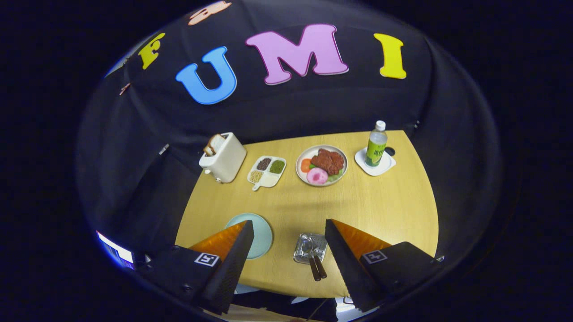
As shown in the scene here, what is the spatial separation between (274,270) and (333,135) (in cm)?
71.4

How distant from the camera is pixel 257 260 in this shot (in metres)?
0.39

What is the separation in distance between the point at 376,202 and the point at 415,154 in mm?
331

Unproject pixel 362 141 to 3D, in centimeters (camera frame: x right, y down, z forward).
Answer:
(33.7, -13.8, 61.7)

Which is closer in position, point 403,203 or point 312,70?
point 403,203

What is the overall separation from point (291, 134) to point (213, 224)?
65.2cm

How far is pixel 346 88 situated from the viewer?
1.741ft

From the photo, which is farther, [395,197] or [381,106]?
[381,106]

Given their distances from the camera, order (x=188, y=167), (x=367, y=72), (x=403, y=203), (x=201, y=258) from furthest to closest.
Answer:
1. (x=188, y=167)
2. (x=367, y=72)
3. (x=403, y=203)
4. (x=201, y=258)

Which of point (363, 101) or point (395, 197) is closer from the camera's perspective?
point (395, 197)

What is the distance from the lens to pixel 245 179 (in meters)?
0.66

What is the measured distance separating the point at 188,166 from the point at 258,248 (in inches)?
39.22

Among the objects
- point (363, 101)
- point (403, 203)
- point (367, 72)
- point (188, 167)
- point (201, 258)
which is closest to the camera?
point (201, 258)

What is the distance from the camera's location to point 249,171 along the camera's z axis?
2.259 feet

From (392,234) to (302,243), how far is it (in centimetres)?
27.7

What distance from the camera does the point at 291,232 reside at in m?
0.43

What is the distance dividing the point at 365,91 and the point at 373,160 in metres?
0.38

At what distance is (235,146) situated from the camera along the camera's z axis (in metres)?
0.68

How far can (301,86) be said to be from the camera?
1.812ft

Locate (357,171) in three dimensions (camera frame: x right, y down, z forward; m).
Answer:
(0.255, 0.018, 0.514)

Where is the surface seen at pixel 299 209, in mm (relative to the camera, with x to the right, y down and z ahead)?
(33, 165, 481)

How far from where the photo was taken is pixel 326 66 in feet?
1.48

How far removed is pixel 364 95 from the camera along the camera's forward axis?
1.780ft
